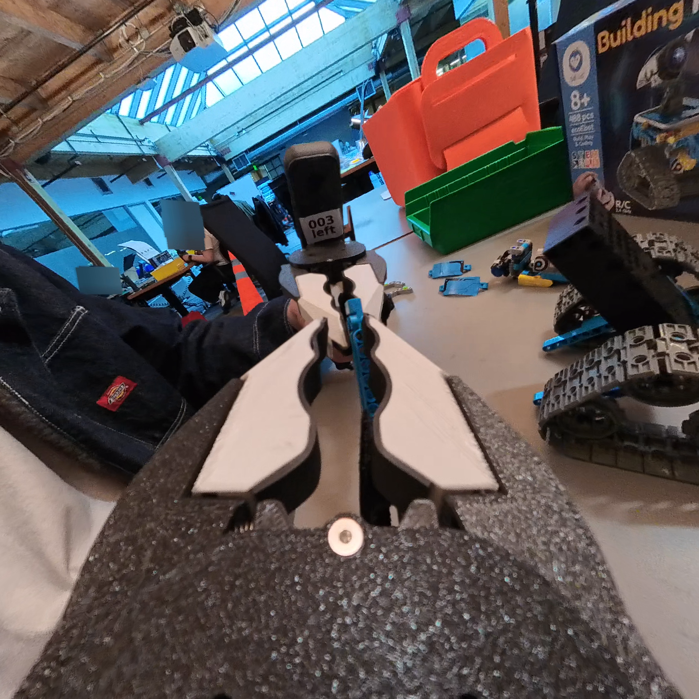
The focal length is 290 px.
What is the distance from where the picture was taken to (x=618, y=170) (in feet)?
1.252

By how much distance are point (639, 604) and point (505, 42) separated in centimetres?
85.2

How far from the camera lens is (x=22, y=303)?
1.005 feet

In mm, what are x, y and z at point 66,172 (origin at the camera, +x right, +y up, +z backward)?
(-4744, 2971, -4908)

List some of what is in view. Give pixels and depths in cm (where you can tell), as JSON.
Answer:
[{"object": "green bin", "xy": [484, 204], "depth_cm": 50.2}, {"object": "orange case", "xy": [473, 98], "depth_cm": 59.5}, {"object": "kit box", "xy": [635, 94], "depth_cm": 32.0}, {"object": "beam", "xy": [359, 363]}, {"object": "black perforated block", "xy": [612, 264], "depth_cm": 15.8}]

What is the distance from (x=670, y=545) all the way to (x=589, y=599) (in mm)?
171

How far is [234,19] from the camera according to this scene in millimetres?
3770

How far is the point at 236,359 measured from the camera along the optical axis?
392 millimetres

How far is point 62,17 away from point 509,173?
563.9cm

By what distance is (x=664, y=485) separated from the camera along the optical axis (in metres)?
0.168

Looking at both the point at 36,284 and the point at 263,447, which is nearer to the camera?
the point at 263,447

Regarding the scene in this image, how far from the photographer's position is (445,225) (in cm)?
51.8

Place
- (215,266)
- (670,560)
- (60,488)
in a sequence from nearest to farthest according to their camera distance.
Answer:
(670,560), (60,488), (215,266)

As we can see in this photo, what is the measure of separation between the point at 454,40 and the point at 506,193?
1.161ft

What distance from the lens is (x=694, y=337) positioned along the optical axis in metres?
0.145

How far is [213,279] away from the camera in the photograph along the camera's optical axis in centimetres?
336.3

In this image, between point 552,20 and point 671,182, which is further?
point 552,20

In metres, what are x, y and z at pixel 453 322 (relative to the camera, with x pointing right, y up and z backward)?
(0.135, 0.036, -0.379)
